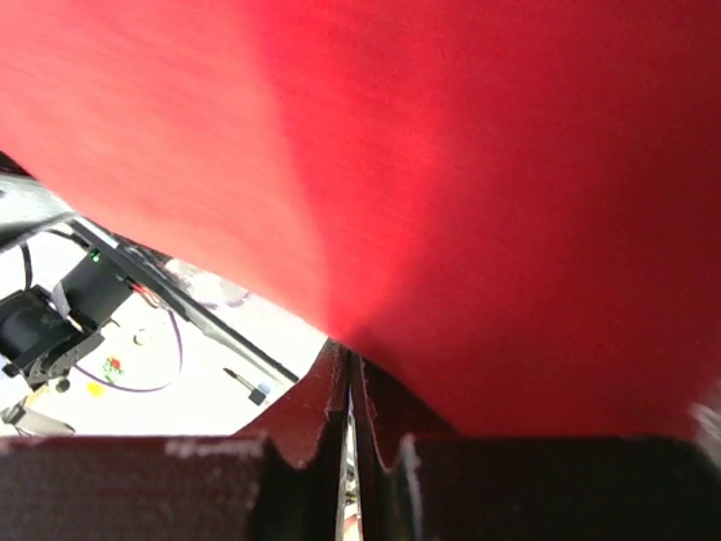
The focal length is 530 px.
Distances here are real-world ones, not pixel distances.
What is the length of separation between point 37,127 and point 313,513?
127 millimetres

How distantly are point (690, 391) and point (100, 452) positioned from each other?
0.066 metres

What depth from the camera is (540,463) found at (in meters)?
0.033

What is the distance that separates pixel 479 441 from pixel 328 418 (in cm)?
5.4

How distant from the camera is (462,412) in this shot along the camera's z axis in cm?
10.4

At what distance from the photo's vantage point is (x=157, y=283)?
516 millimetres

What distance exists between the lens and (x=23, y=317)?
498 millimetres

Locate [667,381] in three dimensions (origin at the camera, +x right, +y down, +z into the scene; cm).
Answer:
(3.9, 1.4, 6.7)

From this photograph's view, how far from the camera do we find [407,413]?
0.088m

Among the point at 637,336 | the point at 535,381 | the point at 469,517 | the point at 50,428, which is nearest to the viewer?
the point at 469,517

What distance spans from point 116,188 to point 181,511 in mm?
117

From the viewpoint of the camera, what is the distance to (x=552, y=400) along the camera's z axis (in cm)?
8.9

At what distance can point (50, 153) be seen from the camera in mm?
143

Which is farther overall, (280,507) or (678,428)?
(678,428)

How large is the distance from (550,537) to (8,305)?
23.02 inches

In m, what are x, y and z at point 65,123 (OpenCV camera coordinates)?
(-0.066, -0.033, 0.116)

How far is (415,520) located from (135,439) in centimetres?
1.9

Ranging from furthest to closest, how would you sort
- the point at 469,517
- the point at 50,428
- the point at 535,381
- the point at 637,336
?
the point at 50,428, the point at 535,381, the point at 637,336, the point at 469,517

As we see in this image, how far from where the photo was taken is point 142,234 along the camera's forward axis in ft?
0.515

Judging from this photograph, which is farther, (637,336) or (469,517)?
(637,336)

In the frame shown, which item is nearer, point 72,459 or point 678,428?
point 72,459

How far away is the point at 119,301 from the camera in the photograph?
21.69 inches

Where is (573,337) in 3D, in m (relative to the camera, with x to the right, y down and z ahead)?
(0.030, 0.009, 0.074)
